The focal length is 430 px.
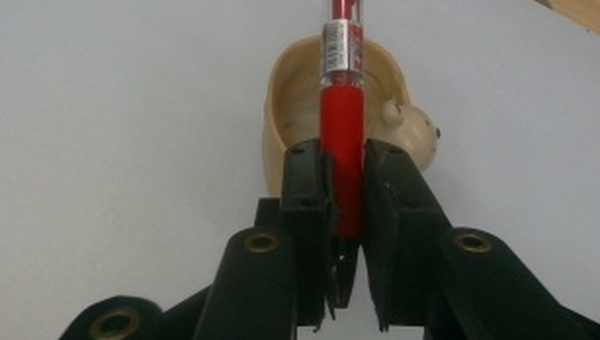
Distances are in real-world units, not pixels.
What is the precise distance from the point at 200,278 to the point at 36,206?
103 mm

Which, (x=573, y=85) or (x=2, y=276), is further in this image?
(x=573, y=85)

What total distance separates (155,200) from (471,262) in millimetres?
213

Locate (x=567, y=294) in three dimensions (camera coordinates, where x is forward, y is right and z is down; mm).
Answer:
(245, 154, 71)

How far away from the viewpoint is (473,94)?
291mm

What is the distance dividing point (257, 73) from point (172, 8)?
81 millimetres

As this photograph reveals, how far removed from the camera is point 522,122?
0.939 ft

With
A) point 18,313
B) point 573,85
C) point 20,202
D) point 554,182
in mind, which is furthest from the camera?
point 573,85

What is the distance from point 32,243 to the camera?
0.761 feet

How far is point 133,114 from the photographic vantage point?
265 millimetres

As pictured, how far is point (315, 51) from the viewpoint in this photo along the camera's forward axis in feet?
0.669

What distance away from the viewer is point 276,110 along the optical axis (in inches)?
7.95

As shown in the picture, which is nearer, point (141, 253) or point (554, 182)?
point (141, 253)

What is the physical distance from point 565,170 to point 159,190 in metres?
0.257

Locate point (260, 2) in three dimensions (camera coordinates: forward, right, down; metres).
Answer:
(0.307, -0.029, -0.123)

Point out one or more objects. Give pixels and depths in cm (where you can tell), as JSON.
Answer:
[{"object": "small tan cup-shaped holder", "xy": [301, 112]}, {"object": "red plastic pen", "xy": [342, 67], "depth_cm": 9.2}]

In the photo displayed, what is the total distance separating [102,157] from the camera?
0.831 ft

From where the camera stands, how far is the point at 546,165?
0.275 meters
